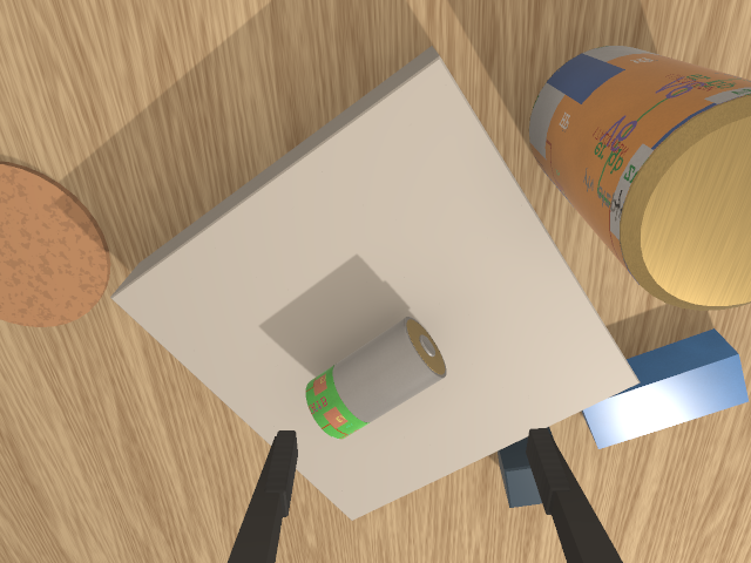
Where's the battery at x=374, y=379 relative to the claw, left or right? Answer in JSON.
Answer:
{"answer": "left"}
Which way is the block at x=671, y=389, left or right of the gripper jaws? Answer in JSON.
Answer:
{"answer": "right"}
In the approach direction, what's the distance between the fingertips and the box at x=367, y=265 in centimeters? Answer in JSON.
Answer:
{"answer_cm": 10.9}
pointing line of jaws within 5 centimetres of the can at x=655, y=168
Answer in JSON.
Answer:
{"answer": false}
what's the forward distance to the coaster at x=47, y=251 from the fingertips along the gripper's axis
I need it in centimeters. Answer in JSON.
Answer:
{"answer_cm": 14.5}
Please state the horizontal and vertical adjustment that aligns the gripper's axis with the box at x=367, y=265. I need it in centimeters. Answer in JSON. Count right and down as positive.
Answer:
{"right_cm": -1.4, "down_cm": -0.4}
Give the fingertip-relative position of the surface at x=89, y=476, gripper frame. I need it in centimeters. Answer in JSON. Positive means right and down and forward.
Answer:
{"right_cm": -20.5, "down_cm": 17.7, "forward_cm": 15.2}
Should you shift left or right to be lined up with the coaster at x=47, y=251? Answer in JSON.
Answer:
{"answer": "left"}
